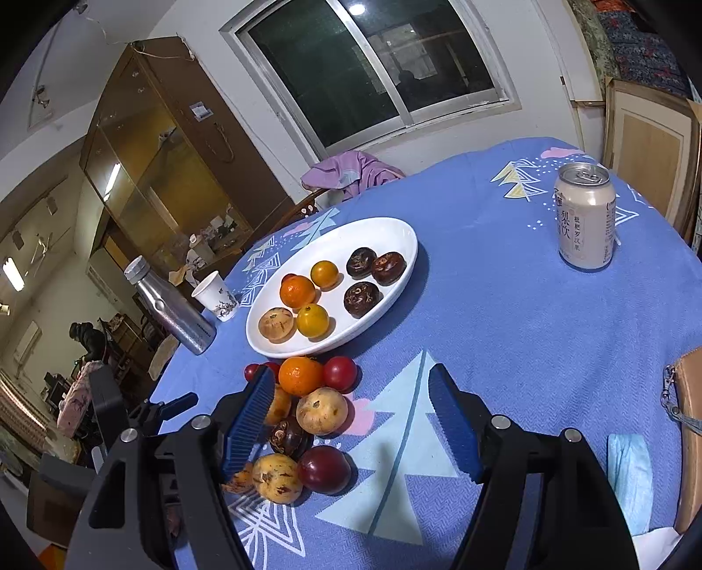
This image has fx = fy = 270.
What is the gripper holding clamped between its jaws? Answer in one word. Nothing
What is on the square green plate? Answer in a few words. The plate is white and oval; it holds fruit and mushroom-like items.
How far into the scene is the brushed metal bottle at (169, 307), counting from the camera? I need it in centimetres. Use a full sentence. From the viewpoint of this photo, the brushed metal bottle at (169, 307) is 40.5 cm away.
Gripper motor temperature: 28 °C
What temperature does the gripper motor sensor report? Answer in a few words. 28 °C
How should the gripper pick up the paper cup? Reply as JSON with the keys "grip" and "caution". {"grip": "light, around the sides", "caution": "keep it upright in case there is liquid inside, and don't crush it"}
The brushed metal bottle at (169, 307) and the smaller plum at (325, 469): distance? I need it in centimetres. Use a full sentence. The actual distance between the brushed metal bottle at (169, 307) and the smaller plum at (325, 469) is close to 40.7 cm.
